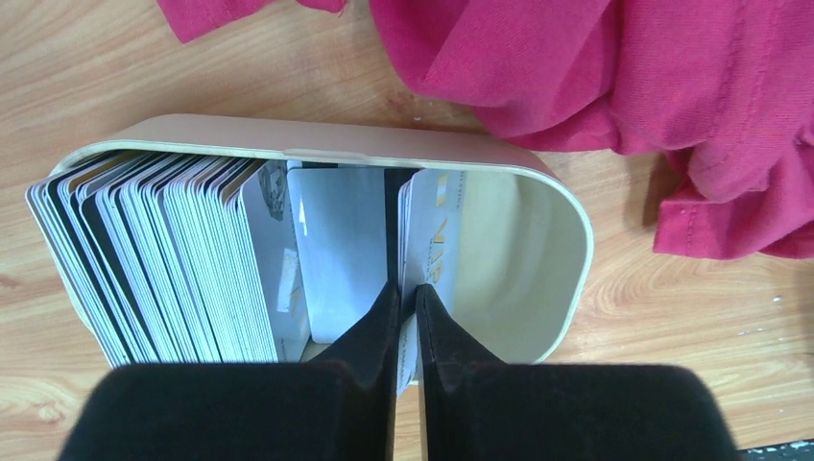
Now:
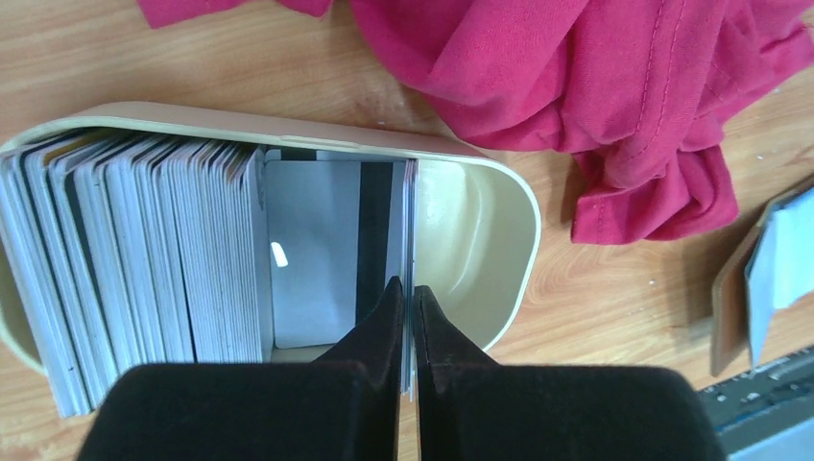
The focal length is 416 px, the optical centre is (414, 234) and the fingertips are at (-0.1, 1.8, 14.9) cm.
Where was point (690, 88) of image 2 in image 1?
[799, 77]
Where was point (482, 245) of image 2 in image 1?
[537, 250]
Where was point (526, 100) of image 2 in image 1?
[558, 100]
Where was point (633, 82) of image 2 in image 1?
[706, 71]
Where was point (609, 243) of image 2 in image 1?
[702, 256]
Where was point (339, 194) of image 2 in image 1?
[364, 201]
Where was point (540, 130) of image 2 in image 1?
[589, 130]
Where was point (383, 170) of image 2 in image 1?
[407, 175]
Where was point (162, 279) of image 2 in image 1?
[181, 289]
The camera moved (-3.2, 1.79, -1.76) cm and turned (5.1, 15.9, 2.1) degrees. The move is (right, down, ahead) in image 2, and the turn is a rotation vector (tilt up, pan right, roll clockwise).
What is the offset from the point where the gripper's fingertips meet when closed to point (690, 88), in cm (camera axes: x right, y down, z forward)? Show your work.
Same point in image 1: (799, 77)
Lens distortion: small
With the camera's turn undone = (799, 77) rotated by (-5.1, -15.9, -2.1) degrees = (614, 132)
Disparity in x = 614 − 690 = -76 px
Pixels from centre = 614 − 414 = 200 px
Depth = (focal length × move right − pixels from centre × move ahead) ÷ disparity = (416 × (-3.2) − 200 × (-1.76)) ÷ (-76) = (-1331.2 − (-352)) ÷ (-76) = -979.2 ÷ (-76) = 12.9 cm
Right of the camera ≈ 8.7 cm
Down from the camera ≈ -4.6 cm
Offset = (right, down, depth) − fingertips = (8.7, -4.6, 12.9) − (-0.1, 1.8, 14.9) = (8.8, -6.4, -2.0) cm
Would the fingertips close on that exact spot? no
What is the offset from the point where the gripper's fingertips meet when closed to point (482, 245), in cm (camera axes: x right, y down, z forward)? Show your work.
Same point in image 1: (537, 250)
Lens distortion: small
With the camera's turn undone = (537, 250) rotated by (-5.1, -15.9, -2.1) degrees = (420, 284)
Disparity in x = 420 − 482 = -62 px
Pixels from centre = 420 − 414 = 6 px
Depth = (focal length × move right − pixels from centre × move ahead) ÷ disparity = (416 × (-3.2) − 6 × (-1.76)) ÷ (-62) = (-1331.2 − (-10.56)) ÷ (-62) = -1320.64 ÷ (-62) = 21.3 cm
Right of the camera = (x − centre x) × depth ÷ focal length = (482 − 414) × 21.3 ÷ 416 = 3.5 cm
Down from the camera = (y − centre y) × depth ÷ focal length = (245 − 234) × 21.3 ÷ 416 = 0.6 cm
Offset = (right, down, depth) − fingertips = (3.5, 0.6, 21.3) − (-0.1, 1.8, 14.9) = (3.6, -1.2, 6.4) cm
Would the fingertips close on that exact spot? no
